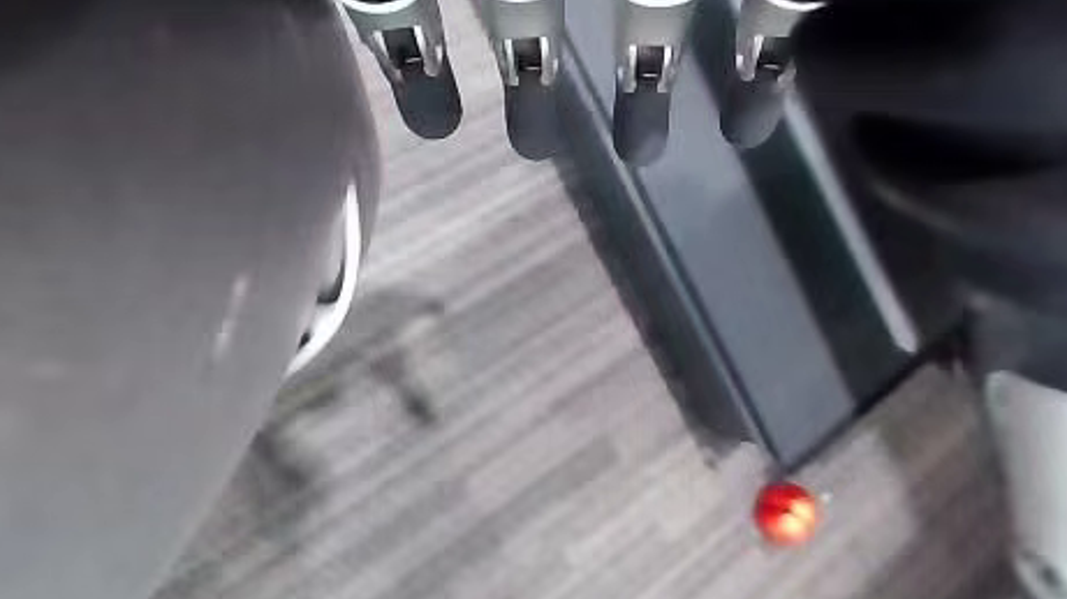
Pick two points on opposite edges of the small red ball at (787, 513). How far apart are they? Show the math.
Actual size ≈ 6.1 cm
Edge pixels: (755, 513), (818, 513)
Size in pixels = 818 - 755 = 63 px
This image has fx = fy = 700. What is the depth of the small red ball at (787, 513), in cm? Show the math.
Depth = focal length × actual size / size in pixels = 700 × 6.1 / 63 = 67.8 cm
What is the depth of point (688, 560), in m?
0.708
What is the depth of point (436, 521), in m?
0.603
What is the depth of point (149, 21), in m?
0.076
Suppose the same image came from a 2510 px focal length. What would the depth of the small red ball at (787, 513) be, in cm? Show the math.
Depth = focal length × actual size / size in pixels = 2510 × 6.1 / 63 = 243.0 cm
